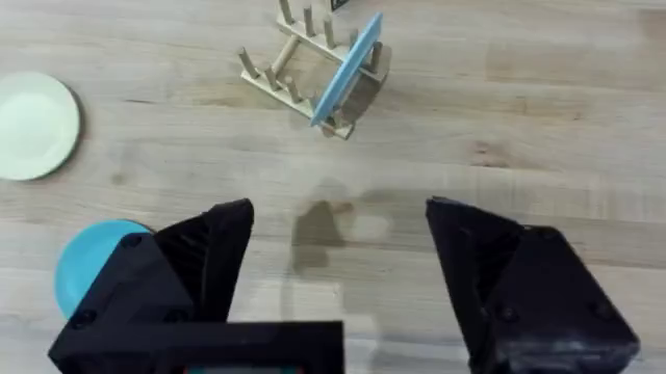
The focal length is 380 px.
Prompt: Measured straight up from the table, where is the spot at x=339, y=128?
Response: 0.6 in

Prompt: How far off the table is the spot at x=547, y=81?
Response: 0.0 in

